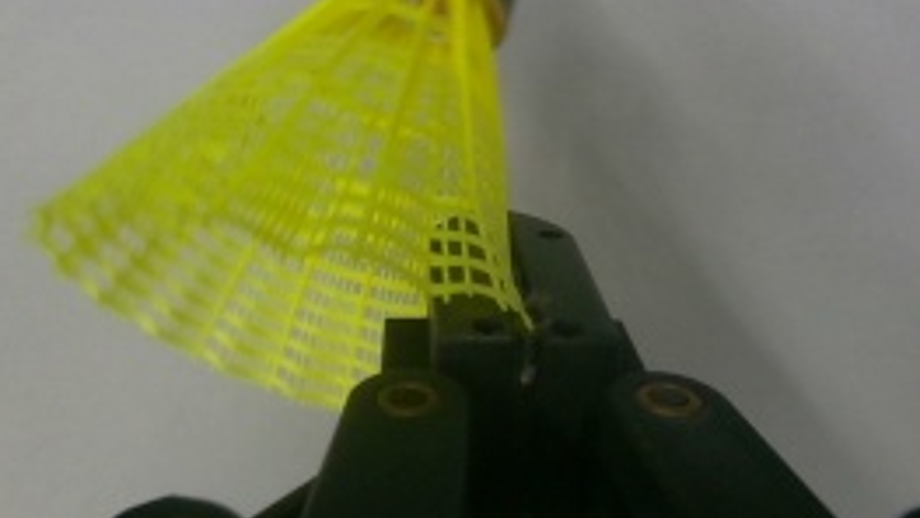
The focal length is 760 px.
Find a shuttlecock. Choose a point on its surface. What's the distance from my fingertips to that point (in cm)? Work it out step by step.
Where the fingertips would meet: at (478, 281), depth ≈ 11.2 cm
Shuttlecock: at (323, 211), depth ≈ 8.3 cm
Forward = object depth - fingertip depth = 8.3 - 11.2 = -2.9 cm
Right of the fingertips ≈ -1.9 cm
Down from the fingertips ≈ -0.9 cm
Straight-line distance = √(forward² + right² + down²) = √((-2.9)² + (-1.9)² + (-0.9)²) = 3.6 cm
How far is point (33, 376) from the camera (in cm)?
17.1
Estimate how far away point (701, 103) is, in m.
0.17
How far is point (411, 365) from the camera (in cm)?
8.4
